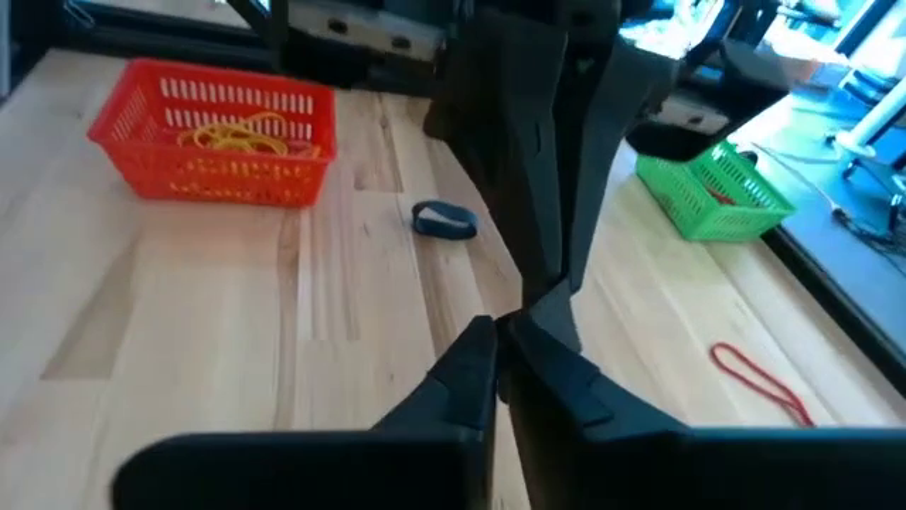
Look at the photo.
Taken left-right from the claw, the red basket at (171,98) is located 247 mm left.
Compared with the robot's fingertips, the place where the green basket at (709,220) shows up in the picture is higher.
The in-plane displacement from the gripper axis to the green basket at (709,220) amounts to 232 mm right and 68 mm down.
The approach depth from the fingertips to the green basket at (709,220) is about 335 mm.
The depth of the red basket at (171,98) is 371 mm.
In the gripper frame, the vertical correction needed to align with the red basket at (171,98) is 46 mm up.
